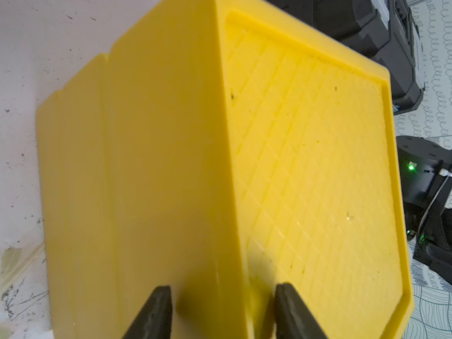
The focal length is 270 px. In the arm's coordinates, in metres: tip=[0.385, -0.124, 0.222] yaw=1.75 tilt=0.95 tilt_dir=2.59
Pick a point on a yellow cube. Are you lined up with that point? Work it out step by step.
Yellow cube: at (300, 143)
Going straight down, the gripper lands at: (224, 302)
Error right in the image ~ 0.029 m
Error up in the image ~ 0.056 m
Image right, in the arm's axes = (cos(yaw), sin(yaw)) = (cos(1.75), sin(1.75)) = (-0.178, 0.984)
Image up, in the arm's axes = (-sin(yaw), cos(yaw)) = (-0.984, -0.178)
Move = error right * image right + error up * image up = 0.029 * (-0.178, 0.984) + 0.056 * (-0.984, -0.178) = (-0.060, 0.019) m
Goal = tip + move = (0.385, -0.124) + (-0.060, 0.019) = (0.325, -0.105) m
Length of the move = sqrt((-0.060)**2 + 0.019**2) = 0.063 m
Lined up (within 0.02 m)? 0.063 >= 0.02, so no
